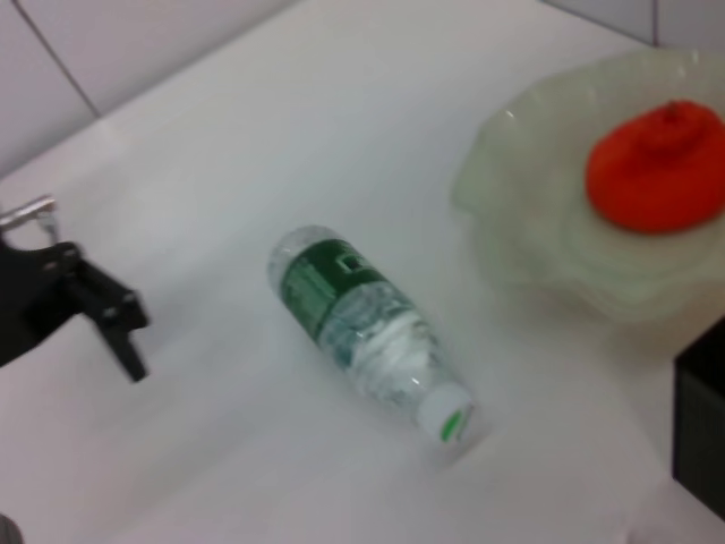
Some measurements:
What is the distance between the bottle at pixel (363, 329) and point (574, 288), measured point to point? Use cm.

14

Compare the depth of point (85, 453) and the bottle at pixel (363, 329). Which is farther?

point (85, 453)

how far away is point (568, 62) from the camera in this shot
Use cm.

58

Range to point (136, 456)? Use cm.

45

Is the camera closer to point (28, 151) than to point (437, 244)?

nope

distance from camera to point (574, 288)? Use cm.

42

